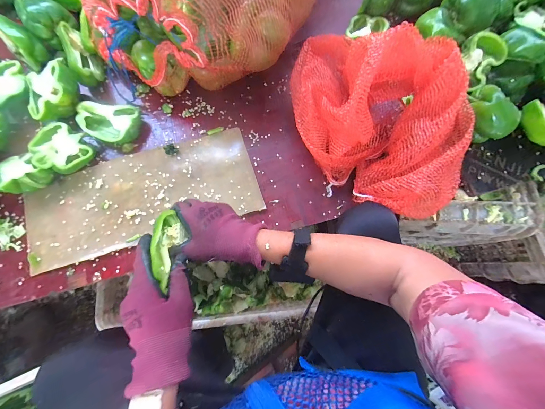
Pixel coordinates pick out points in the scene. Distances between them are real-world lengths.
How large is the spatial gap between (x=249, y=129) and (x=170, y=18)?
21.5cm

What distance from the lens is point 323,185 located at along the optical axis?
473 millimetres

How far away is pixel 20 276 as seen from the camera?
16.60 inches

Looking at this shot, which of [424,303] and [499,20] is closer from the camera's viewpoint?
[424,303]

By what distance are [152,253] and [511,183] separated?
2.145 feet

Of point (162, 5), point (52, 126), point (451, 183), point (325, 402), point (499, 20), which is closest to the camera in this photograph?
point (325, 402)

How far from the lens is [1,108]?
1.519 ft

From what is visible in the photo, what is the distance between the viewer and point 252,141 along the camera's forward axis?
1.630ft

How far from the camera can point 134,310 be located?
0.857 feet

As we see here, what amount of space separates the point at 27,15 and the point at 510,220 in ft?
3.407

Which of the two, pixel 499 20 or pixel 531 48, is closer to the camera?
pixel 531 48

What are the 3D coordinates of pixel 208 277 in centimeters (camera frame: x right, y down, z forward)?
(-14.6, 16.6, 54.9)

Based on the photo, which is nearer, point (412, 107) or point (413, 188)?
point (413, 188)

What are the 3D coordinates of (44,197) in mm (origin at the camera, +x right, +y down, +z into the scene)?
(-428, -13, 452)

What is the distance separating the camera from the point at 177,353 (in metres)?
0.262

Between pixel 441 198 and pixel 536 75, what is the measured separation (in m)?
0.360

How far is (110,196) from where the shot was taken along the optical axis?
0.456 m

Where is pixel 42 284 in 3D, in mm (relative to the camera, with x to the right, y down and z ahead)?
(-405, 140, 424)

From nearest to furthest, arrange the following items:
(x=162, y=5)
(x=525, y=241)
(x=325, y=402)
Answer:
1. (x=325, y=402)
2. (x=162, y=5)
3. (x=525, y=241)

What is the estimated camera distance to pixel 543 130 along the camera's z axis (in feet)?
1.445

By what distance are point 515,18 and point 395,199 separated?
1.648 ft

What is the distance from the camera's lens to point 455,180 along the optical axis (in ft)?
1.303

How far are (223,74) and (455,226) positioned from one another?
1.826 ft
